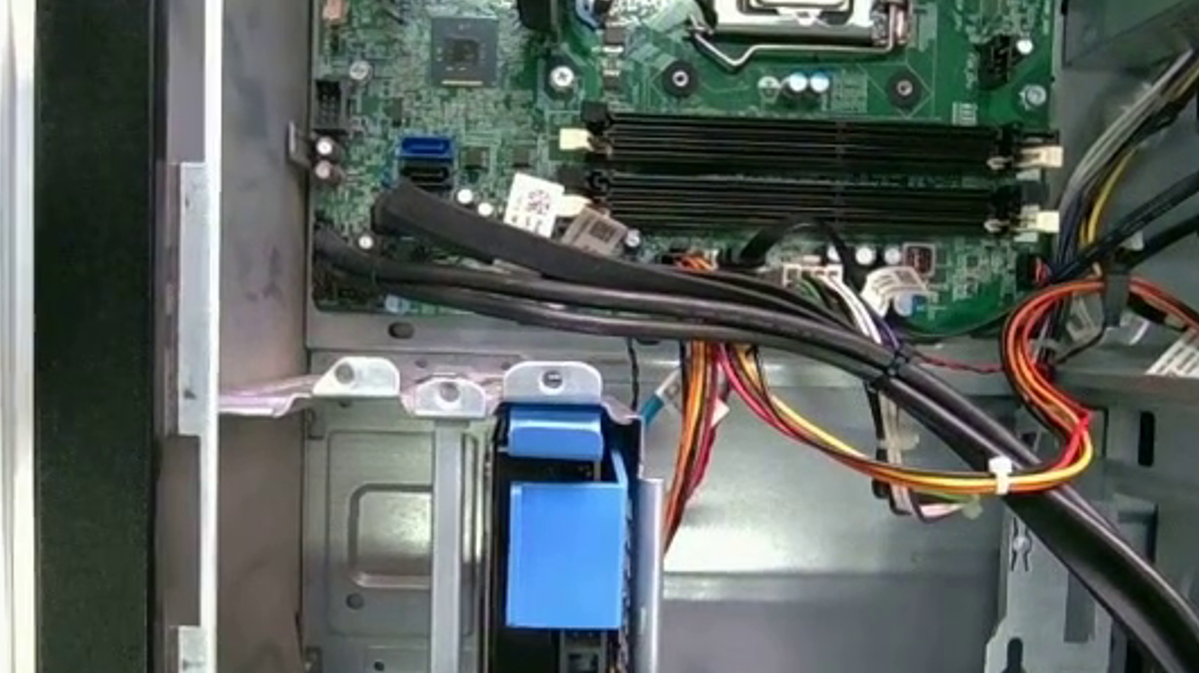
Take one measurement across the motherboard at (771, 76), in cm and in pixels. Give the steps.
Real span ≈ 24.8 cm
Edges: (314, 69), (1050, 81)
Span in the image = √((1050 - 314)² + (81 - 69)²) = 736 px
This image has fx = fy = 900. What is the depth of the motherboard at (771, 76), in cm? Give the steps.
Distance = focal length × real span / span in the image = 900 × 24.8 / 736 = 30.3 cm
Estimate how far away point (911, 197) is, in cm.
29.5
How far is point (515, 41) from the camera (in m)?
0.296
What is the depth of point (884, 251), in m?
0.290
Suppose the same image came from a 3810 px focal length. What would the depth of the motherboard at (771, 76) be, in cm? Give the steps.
Distance = focal length × real span / span in the image = 3810 × 24.8 / 736 = 128.4 cm
